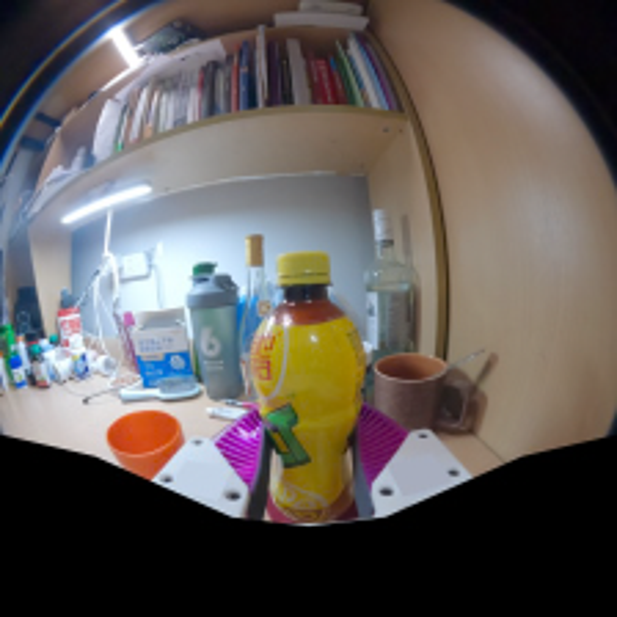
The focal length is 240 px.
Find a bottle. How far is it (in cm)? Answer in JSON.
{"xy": [307, 356], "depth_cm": 9.2}
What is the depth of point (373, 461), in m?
0.079
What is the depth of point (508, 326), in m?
0.185
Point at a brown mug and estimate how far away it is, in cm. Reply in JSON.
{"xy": [409, 389], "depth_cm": 23.5}
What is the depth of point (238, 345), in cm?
39.8
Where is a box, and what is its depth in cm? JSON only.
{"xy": [158, 337], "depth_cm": 41.1}
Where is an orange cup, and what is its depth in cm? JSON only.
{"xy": [141, 442], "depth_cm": 16.0}
